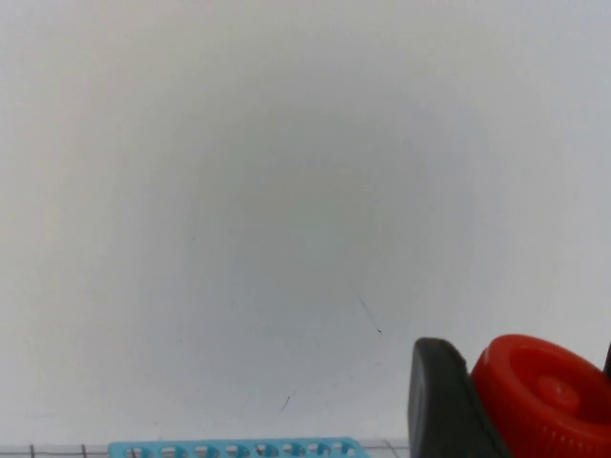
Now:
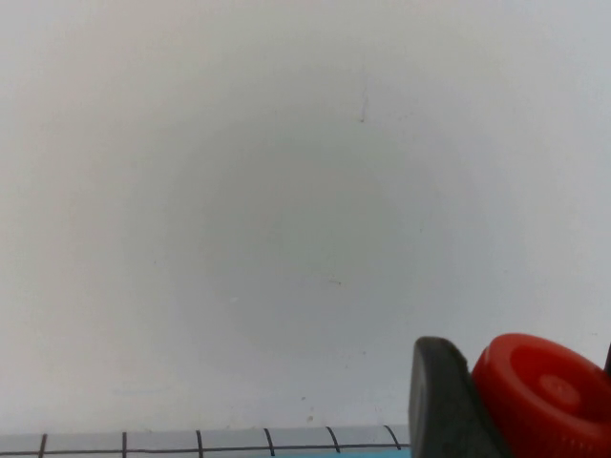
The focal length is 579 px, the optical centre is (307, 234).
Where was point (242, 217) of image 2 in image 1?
[114, 284]
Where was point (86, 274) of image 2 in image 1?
[6, 320]
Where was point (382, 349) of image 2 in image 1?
[207, 376]
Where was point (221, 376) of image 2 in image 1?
[94, 395]
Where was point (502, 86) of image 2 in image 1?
[275, 210]
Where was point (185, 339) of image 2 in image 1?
[70, 367]
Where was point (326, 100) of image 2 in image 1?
[169, 215]
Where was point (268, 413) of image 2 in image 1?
[126, 423]
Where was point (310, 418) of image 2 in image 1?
[156, 427]
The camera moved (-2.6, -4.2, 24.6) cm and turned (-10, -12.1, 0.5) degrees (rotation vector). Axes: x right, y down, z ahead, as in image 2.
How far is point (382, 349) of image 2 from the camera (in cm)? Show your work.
Same point in image 1: (207, 376)
Lens distortion: small
Corrected for the turn = (207, 376) rotated by (10, 12.1, -0.5) degrees = (332, 271)
Disparity in y = 271 - 349 = -78 px
Pixels from centre = 271 - 234 = 37 px
Depth = (focal length · move down - pixels from centre · move ahead) / disparity = (579 · (-4.2) - 37 · 24.6) / (-78) = (-2431.8 - 910.2) / (-78) = -3342 / (-78) = 42.8 cm
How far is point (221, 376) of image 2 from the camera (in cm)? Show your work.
Same point in image 1: (94, 395)
Lens distortion: small
Corrected for the turn = (94, 395) rotated by (10, 12.1, -0.5) degrees = (230, 286)
Disparity in y = 286 - 376 = -90 px
Pixels from centre = 286 - 234 = 52 px
Depth = (focal length · move down - pixels from centre · move ahead) / disparity = (579 · (-4.2) - 52 · 24.6) / (-90) = (-2431.8 - 1279.2) / (-90) = -3711 / (-90) = 41.2 cm
